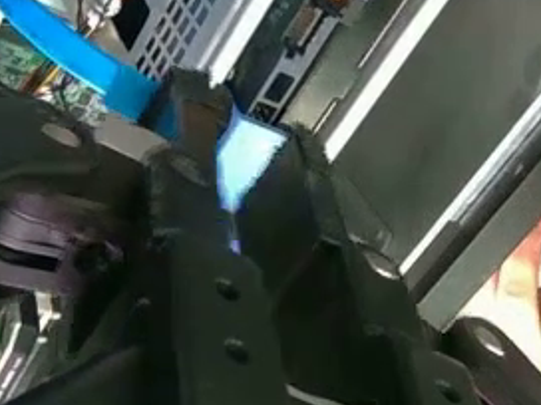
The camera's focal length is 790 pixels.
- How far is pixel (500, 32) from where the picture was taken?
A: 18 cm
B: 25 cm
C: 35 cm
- B
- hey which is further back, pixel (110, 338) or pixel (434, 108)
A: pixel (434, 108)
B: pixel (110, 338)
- A
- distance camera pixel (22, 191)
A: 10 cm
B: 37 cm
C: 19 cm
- A
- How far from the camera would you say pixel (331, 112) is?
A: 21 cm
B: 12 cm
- A
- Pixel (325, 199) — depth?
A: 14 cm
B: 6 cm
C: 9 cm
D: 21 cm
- A
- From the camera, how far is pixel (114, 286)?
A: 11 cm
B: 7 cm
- A
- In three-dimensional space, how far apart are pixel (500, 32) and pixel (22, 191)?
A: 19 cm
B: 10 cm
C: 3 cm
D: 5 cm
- A
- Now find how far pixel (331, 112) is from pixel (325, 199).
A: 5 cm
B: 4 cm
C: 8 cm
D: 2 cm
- C
